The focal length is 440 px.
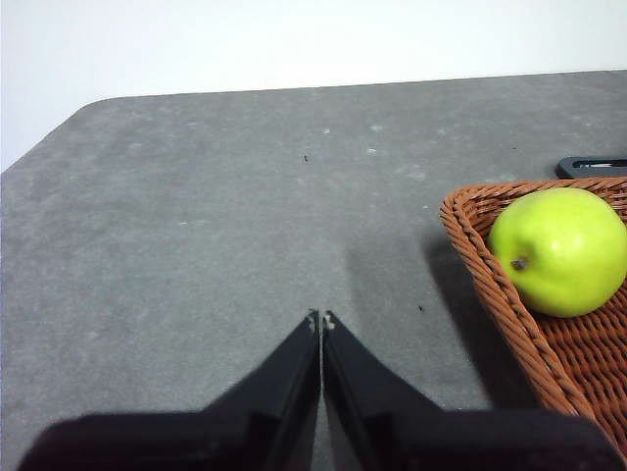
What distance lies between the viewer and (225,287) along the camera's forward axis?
0.323m

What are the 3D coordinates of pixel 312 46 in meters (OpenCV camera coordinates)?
(-0.014, -0.296, 0.697)

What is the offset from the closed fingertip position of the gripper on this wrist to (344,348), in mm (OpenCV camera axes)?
(6, 0, -28)

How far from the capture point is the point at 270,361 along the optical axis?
0.323 ft

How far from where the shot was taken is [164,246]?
367mm

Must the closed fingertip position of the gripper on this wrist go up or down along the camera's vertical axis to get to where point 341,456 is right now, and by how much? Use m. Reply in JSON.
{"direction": "down", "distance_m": 0.022}

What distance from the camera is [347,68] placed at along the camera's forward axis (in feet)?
2.365

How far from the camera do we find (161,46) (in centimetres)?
68.0

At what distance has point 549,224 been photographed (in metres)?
0.235

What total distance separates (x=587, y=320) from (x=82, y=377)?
0.975 ft

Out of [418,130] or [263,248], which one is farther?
[418,130]

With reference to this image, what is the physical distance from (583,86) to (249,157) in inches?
20.85

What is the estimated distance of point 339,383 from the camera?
92mm

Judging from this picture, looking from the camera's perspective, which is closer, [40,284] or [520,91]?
[40,284]

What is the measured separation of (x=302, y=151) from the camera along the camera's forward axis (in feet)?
1.701

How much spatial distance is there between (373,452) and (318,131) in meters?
0.528

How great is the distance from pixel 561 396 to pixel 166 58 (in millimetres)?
703

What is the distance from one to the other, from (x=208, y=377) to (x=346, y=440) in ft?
0.612

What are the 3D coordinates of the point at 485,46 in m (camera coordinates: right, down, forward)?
(0.264, -0.304, 0.718)

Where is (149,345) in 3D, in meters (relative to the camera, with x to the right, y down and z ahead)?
(-0.107, 0.069, 0.279)

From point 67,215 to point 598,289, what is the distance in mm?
425

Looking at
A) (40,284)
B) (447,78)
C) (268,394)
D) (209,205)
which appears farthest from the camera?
(447,78)

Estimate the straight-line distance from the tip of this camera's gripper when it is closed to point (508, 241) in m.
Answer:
0.155

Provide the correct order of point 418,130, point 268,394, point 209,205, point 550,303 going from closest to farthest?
point 268,394, point 550,303, point 209,205, point 418,130

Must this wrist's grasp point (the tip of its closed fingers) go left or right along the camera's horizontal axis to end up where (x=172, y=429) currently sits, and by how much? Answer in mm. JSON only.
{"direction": "left", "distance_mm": 18}

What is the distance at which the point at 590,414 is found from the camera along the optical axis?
0.161 m

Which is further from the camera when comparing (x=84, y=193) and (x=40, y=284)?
(x=84, y=193)
